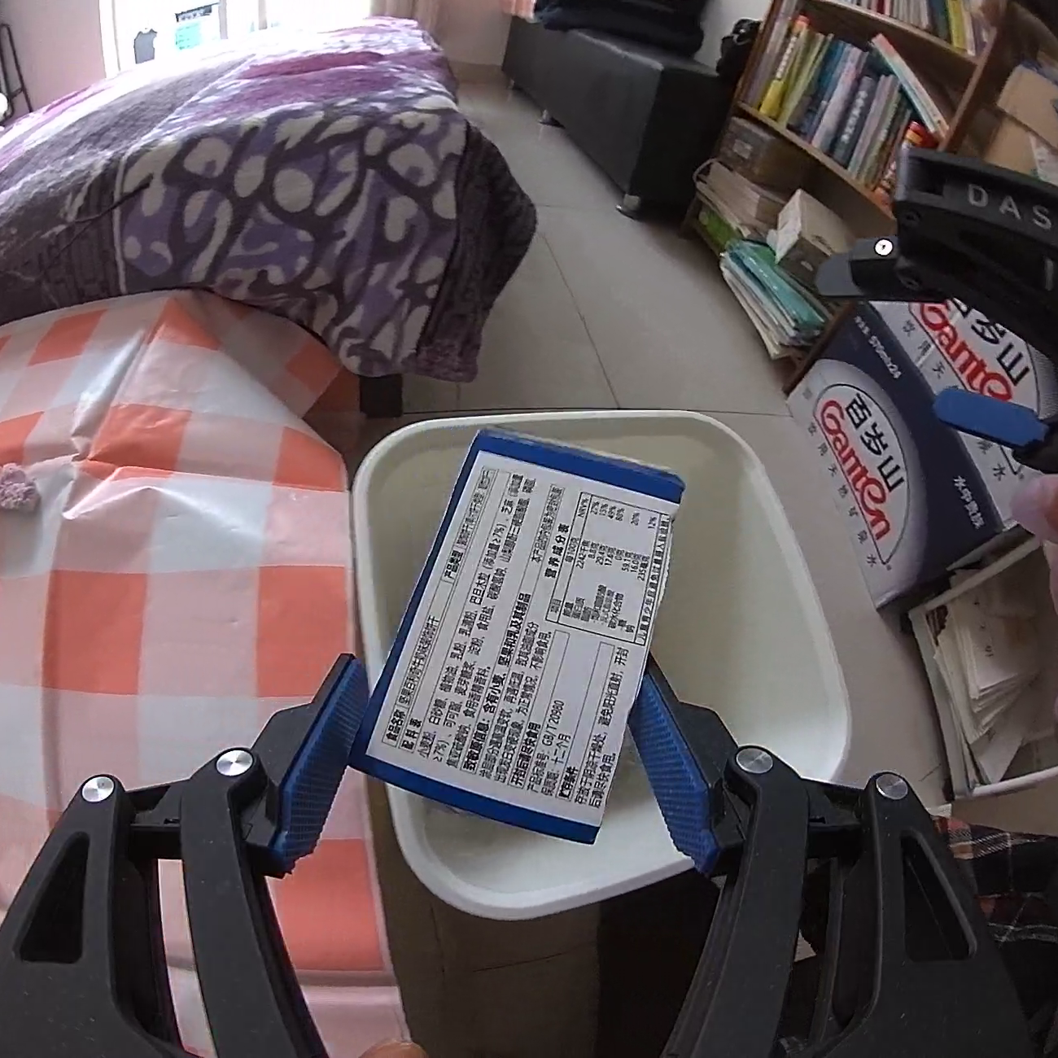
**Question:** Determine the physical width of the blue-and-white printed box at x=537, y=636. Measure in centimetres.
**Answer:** Around 5.6 cm, I'd say.

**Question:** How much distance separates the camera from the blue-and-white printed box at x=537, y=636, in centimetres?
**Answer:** It's 11.0 cm away.

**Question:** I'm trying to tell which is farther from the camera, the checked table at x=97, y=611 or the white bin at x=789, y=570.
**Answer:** It's the white bin.

